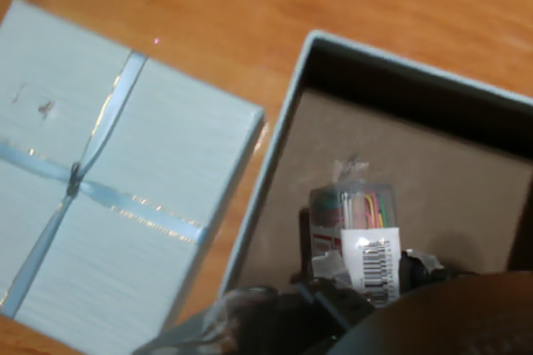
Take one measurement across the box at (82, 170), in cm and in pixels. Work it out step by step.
True size ≈ 15.2 cm
Opposite edges: (14, 319), (138, 52)
Size in the image = √((138 − 14)² + (319 − 52)²) = 294 px
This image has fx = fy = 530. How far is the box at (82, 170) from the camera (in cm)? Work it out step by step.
Distance = focal length × true size ÷ size in the image = 530 × 15.2 ÷ 294 = 27.4 cm
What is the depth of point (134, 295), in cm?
27.0
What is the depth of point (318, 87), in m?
0.311
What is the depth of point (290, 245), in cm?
30.2
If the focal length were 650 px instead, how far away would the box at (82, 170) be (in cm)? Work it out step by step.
Distance = focal length × true size ÷ size in the image = 650 × 15.2 ÷ 294 = 33.6 cm
